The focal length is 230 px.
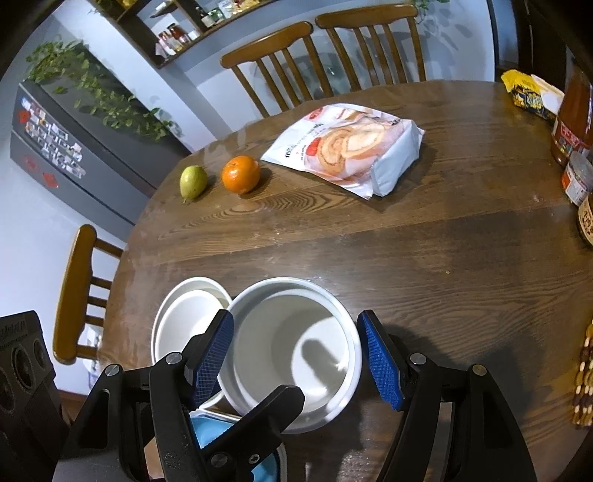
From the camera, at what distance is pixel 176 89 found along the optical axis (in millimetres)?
875

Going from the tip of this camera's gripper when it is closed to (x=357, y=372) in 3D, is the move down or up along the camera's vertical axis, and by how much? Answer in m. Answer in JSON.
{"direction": "down", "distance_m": 0.018}

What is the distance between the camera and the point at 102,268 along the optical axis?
1.32m

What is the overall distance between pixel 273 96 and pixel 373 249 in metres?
1.18

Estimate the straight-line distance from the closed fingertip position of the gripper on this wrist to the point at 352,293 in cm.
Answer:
10.2

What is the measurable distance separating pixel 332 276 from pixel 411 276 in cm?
8.0

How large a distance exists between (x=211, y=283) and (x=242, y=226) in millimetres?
122

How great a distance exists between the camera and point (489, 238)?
0.17m

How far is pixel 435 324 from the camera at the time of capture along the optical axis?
0.17 metres

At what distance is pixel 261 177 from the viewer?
350 millimetres

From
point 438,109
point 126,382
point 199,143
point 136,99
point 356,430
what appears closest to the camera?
point 126,382

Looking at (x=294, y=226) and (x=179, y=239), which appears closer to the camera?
(x=294, y=226)

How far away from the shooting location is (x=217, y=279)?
29.6 centimetres

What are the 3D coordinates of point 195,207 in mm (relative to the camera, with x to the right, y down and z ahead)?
(-189, -88, 400)

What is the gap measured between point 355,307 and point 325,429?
0.12 meters

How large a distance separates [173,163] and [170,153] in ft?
0.23

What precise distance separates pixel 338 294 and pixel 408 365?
150mm

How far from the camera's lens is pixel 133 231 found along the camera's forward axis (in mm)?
511

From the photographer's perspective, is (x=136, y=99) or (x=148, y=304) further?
(x=136, y=99)

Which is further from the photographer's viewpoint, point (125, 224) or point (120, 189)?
point (125, 224)

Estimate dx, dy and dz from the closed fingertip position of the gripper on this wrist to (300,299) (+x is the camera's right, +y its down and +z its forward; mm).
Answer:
(2, -10, 1)

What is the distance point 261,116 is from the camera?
1.21m

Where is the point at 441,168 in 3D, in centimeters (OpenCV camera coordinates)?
(18.1, -10.5, 22.4)

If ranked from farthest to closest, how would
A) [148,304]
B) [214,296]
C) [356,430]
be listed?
[148,304]
[214,296]
[356,430]

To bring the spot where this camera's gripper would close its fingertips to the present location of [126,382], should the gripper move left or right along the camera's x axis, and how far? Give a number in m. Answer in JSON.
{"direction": "left", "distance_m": 0.063}

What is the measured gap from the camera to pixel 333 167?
0.24m

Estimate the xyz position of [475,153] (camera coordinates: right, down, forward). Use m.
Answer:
(0.239, -0.133, 0.210)
